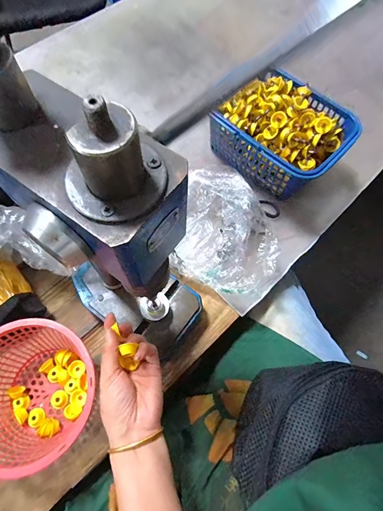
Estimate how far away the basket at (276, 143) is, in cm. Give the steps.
Edge pixels: (233, 95), (329, 170)
True size ≈ 22.2 cm
Size in pixels = √((329 − 233)² + (170 − 95)²) = 122 px
Focal length ≈ 300 px
Depth = focal length × true size / size in pixels = 300 × 22.2 / 122 = 54.6 cm
